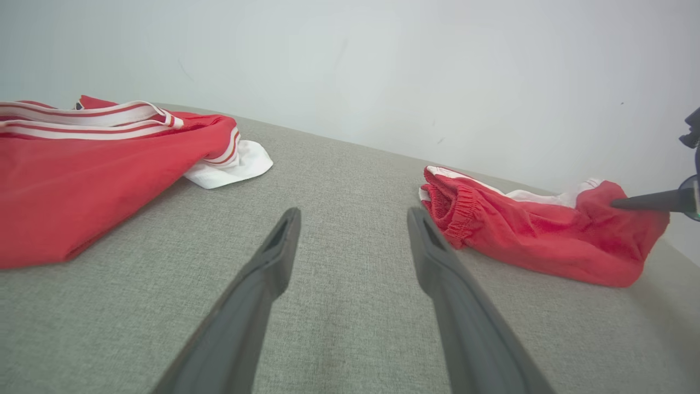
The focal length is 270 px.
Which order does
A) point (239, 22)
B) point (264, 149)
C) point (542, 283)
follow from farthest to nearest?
point (239, 22) → point (264, 149) → point (542, 283)

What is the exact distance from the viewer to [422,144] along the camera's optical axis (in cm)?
63.8

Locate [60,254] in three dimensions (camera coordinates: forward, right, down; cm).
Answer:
(16.4, -19.2, 2.9)

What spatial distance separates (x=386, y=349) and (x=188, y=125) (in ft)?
0.96

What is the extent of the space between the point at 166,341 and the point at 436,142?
2.033 feet

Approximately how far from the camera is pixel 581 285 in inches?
10.84

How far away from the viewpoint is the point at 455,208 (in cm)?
26.0

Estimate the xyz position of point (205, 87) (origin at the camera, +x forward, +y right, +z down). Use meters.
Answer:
(0.566, -0.318, -0.265)

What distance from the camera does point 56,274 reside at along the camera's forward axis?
0.17 metres

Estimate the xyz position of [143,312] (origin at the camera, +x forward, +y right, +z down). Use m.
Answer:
(0.162, -0.132, 0.065)

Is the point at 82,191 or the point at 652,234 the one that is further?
the point at 652,234

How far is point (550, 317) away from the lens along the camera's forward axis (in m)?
0.23

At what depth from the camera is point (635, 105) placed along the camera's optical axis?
58.0 centimetres

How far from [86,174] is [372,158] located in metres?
0.33

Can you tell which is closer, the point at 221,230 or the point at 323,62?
the point at 221,230

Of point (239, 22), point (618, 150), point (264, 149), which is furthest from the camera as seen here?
point (618, 150)

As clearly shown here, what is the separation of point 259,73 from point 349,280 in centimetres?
52.0

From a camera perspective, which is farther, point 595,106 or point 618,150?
point 618,150

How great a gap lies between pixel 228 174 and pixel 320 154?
0.14 meters

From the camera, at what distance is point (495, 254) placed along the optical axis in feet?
0.86

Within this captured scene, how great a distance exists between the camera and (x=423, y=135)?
627 mm

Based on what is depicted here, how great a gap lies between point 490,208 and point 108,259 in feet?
1.04

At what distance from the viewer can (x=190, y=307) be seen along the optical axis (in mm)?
171
